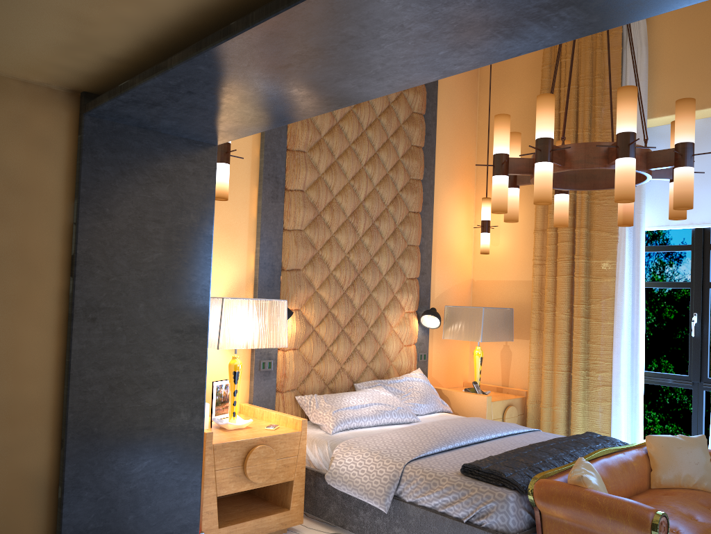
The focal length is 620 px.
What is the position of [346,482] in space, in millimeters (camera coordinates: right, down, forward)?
(-51, 1189, 3626)

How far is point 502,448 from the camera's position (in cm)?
382

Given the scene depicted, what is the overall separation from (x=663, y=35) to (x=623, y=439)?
127 inches

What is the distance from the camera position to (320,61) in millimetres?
1727

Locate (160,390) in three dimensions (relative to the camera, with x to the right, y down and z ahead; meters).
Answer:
(-0.81, 0.46, 2.56)

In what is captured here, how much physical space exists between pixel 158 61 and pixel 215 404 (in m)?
2.51

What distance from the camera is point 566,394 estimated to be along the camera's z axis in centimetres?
517

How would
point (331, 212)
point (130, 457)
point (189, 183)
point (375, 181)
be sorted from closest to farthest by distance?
point (130, 457), point (189, 183), point (331, 212), point (375, 181)

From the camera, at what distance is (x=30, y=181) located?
225cm

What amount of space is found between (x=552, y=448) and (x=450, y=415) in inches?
58.2

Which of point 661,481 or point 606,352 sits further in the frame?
point 606,352

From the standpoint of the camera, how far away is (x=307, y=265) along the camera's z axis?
4.61 metres

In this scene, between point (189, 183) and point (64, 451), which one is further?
point (189, 183)

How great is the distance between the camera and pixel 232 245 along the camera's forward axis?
4246 mm

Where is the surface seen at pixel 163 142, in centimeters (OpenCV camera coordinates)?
(-80, -57, 257)

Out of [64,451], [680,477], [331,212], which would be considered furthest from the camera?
[331,212]

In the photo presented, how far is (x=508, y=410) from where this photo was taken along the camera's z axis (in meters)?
5.31

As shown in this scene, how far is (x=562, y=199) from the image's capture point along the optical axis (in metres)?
3.78

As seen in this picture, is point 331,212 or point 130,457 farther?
point 331,212

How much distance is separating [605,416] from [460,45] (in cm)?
418

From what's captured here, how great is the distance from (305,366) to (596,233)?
2619 millimetres

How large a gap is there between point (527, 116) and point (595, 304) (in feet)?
6.29

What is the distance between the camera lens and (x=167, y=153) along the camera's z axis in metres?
2.58
